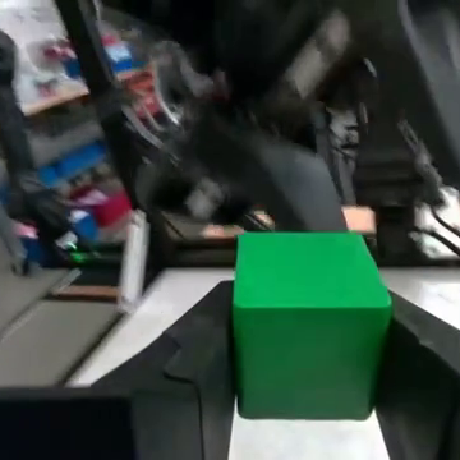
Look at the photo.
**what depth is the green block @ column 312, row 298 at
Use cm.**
8.0 centimetres

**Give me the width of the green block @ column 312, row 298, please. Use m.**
0.030 metres

